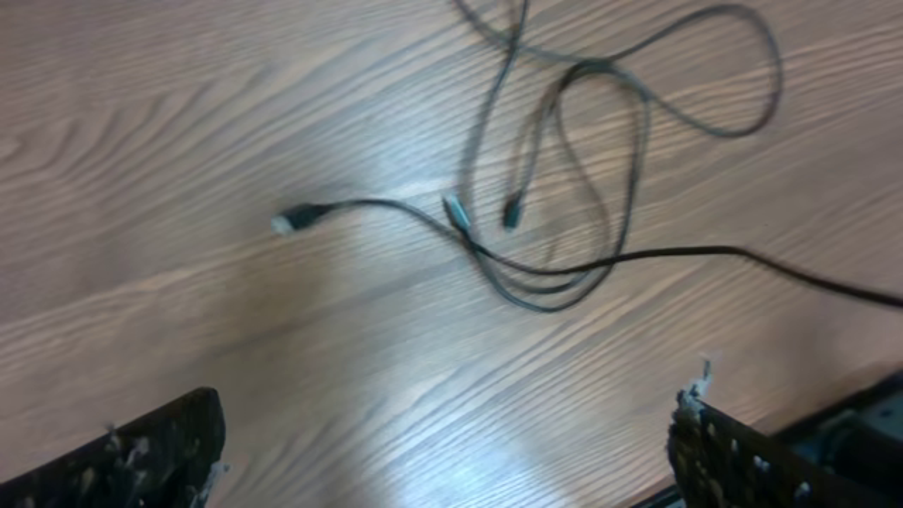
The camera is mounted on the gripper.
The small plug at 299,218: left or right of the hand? That's left.
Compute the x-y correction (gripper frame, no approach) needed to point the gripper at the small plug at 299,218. It's 4.8 in to the left and 2.5 in down in the gripper's frame.
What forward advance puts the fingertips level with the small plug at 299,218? Roughly 10.6 in ahead of the tips.
